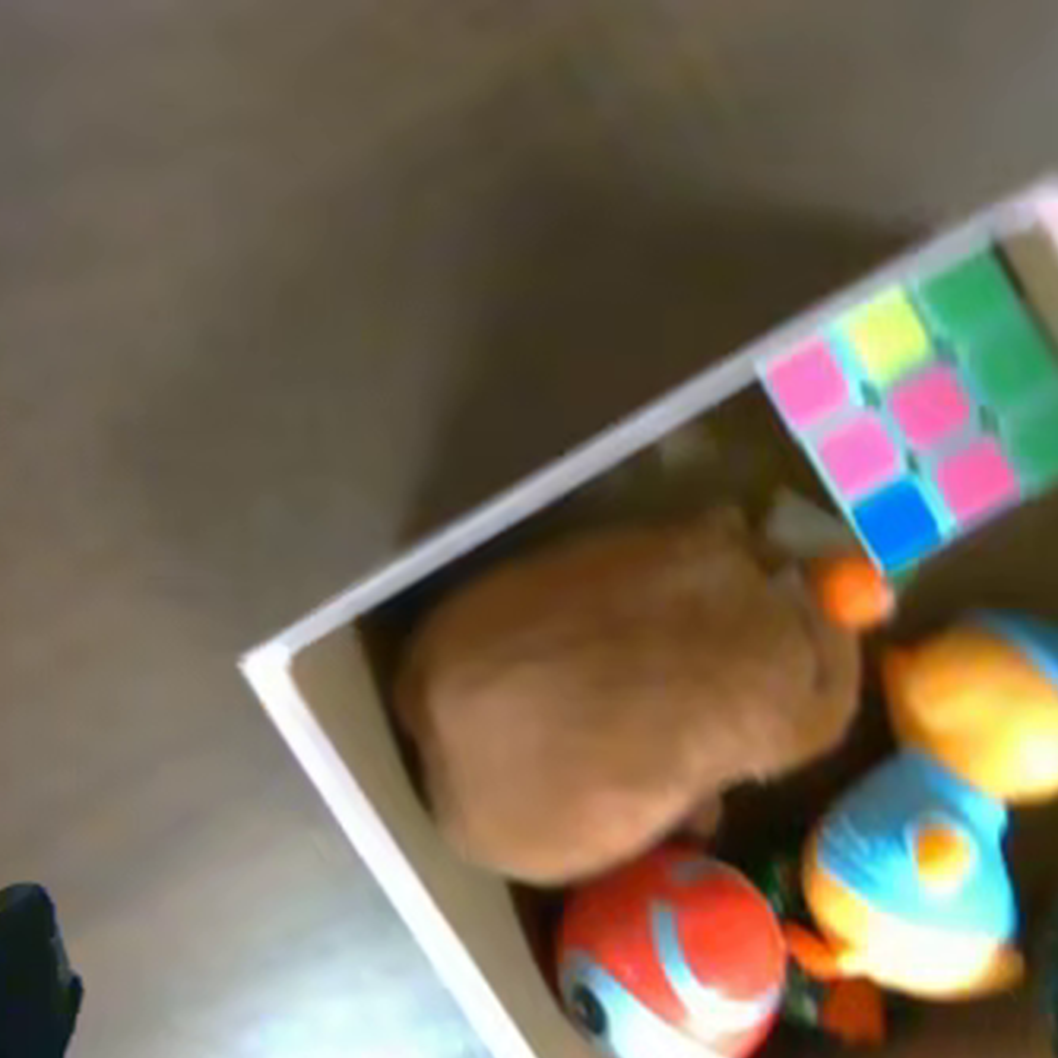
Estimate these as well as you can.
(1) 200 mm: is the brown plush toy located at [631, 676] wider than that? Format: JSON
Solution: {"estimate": false}
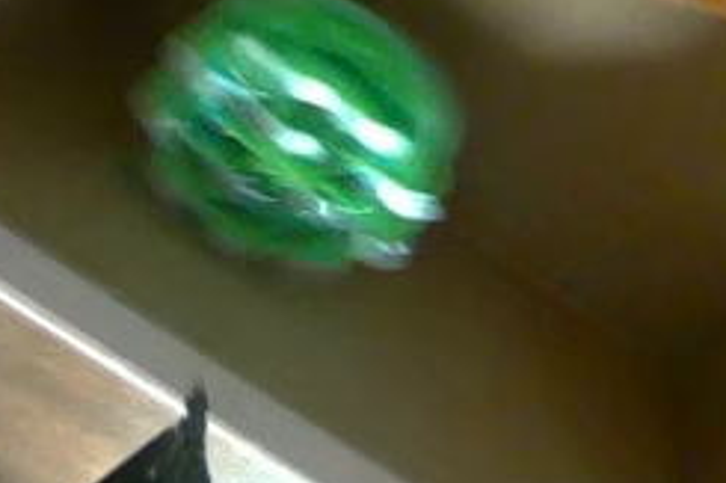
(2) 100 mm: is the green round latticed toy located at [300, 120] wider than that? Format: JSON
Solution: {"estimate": false}
